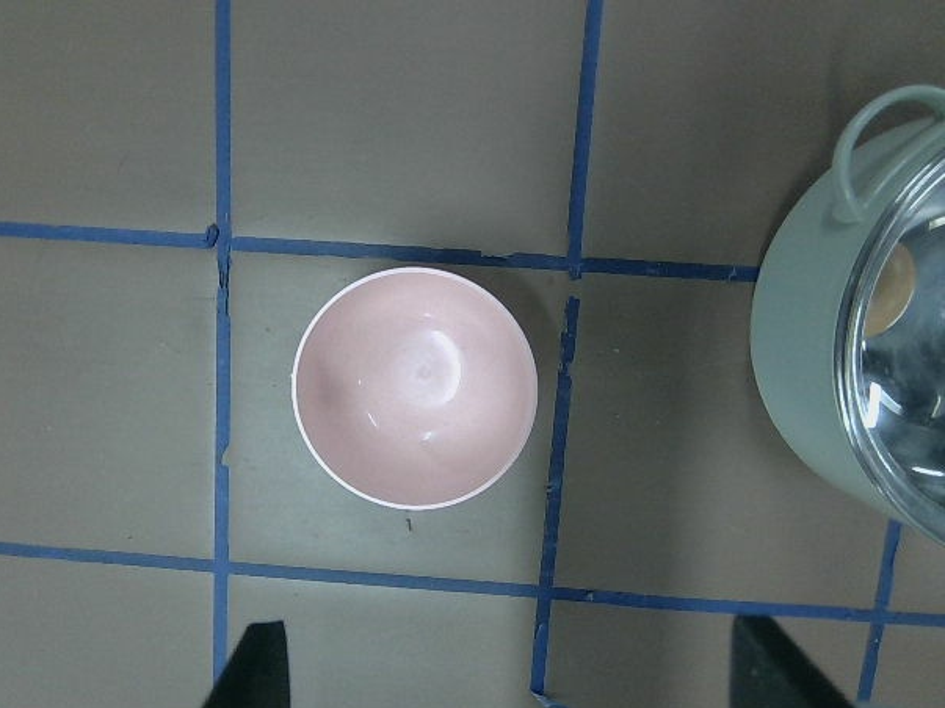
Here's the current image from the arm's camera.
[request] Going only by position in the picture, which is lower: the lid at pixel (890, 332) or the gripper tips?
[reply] The gripper tips
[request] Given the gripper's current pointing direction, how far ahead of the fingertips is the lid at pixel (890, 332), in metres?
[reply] About 0.289 m
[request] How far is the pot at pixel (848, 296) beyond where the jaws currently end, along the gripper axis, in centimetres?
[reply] About 21.0 cm
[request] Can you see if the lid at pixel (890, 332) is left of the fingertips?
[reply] No
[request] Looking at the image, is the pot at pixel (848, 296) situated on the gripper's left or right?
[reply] Right
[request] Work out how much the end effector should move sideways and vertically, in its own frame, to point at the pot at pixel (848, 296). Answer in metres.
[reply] Right 0.188 m / up 0.077 m
